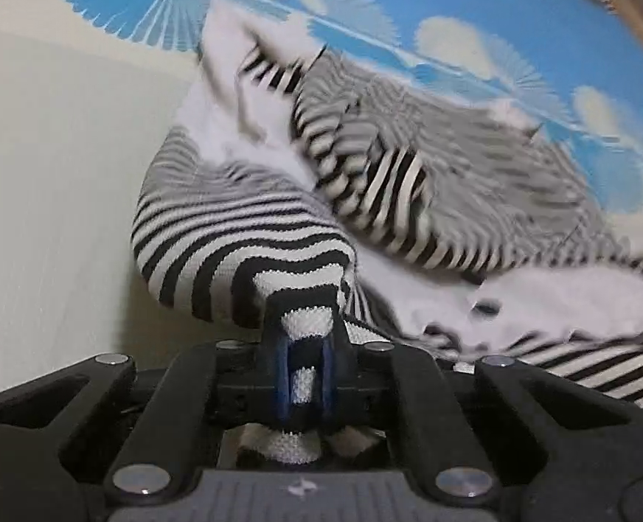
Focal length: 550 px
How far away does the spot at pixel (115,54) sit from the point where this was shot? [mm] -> 440 millimetres
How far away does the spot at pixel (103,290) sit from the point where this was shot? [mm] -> 334 millimetres
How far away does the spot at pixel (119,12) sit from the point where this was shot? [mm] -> 471 millimetres
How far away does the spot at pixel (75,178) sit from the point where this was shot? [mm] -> 363 millimetres
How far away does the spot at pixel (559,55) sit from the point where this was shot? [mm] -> 856 millimetres
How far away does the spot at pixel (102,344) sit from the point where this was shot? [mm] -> 316 millimetres
